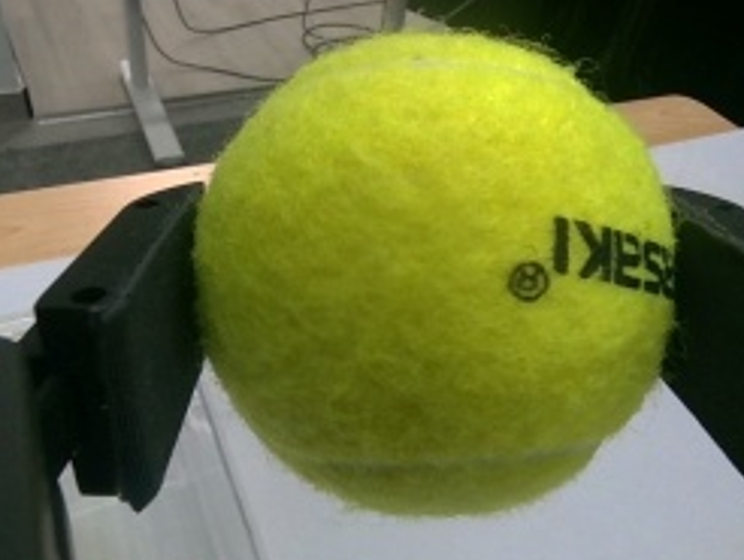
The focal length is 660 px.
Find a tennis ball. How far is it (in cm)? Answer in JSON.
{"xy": [434, 249], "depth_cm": 7.7}
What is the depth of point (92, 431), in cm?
7.9
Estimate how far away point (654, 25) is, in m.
1.527
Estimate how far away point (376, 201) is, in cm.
7.7
